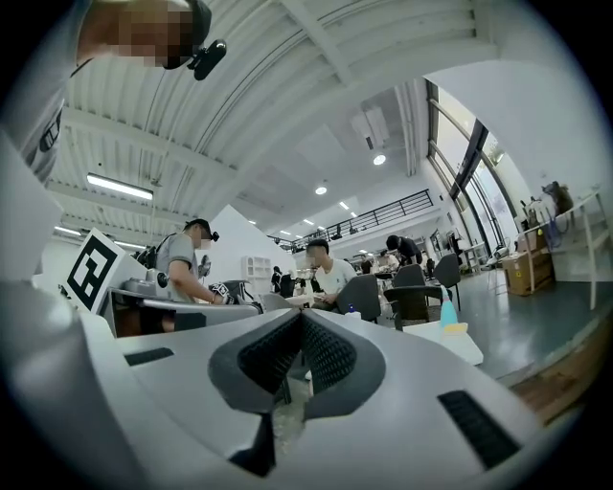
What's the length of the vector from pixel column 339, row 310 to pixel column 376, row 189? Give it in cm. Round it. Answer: I'd say 650 cm.
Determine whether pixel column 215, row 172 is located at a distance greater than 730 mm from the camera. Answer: yes
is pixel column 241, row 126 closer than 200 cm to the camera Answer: yes
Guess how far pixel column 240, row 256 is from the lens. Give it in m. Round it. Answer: 4.03 m, roughly.
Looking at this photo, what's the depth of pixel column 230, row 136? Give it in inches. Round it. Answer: The camera is 55 in from pixel column 230, row 136.
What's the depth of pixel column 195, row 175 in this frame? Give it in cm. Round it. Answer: Maybe 178 cm.
